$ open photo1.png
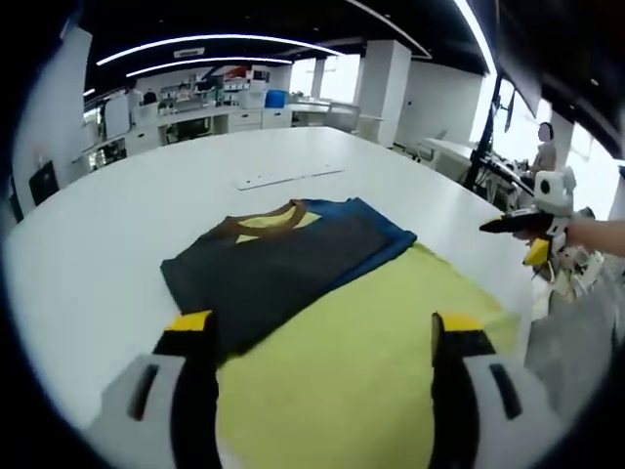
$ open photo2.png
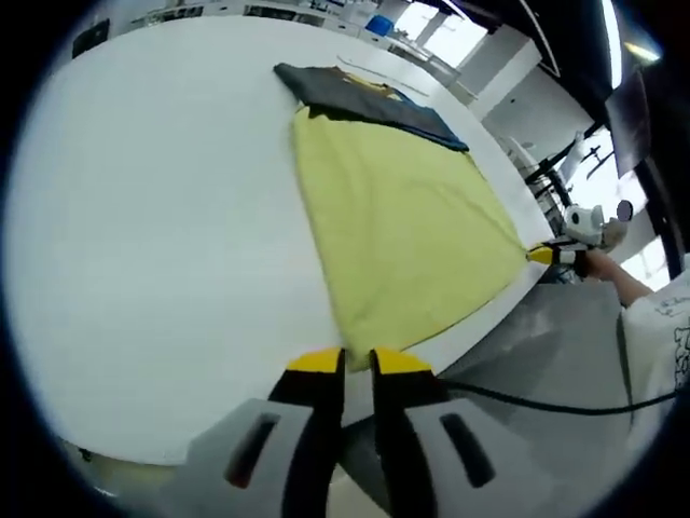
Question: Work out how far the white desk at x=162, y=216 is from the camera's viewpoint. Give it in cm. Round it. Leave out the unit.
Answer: 11

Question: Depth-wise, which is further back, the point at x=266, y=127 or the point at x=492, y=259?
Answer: point at x=492, y=259

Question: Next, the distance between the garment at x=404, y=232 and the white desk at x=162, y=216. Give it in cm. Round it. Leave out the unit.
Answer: 19

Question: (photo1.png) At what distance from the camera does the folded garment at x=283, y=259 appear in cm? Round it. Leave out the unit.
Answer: 26

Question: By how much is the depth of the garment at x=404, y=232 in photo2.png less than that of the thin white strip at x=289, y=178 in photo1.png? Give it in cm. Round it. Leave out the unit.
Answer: 27

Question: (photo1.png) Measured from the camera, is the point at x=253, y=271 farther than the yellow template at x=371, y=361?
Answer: yes

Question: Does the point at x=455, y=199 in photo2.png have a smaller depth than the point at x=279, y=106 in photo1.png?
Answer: yes

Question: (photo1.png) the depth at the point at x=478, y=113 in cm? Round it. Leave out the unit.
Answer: 310

